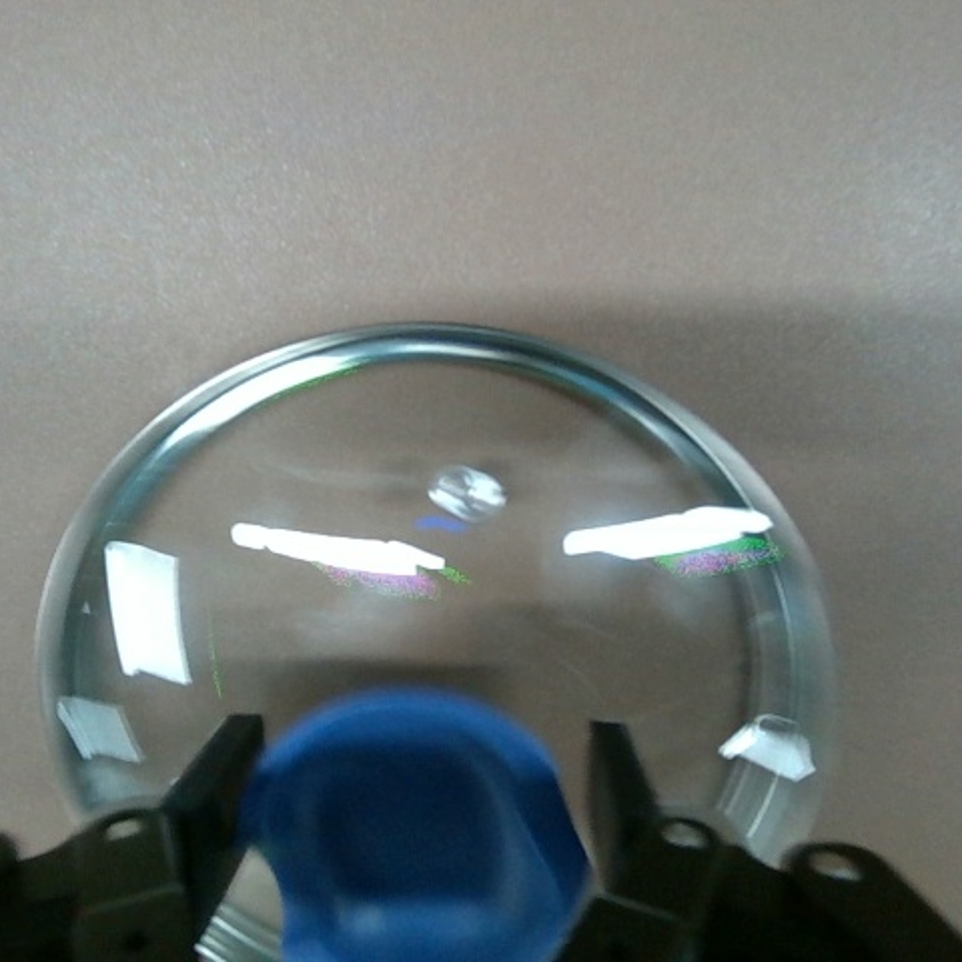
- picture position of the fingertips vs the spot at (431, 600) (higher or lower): Lower
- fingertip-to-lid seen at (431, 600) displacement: Right: 0.1 cm, then up: 3.6 cm, then forward: 1.4 cm
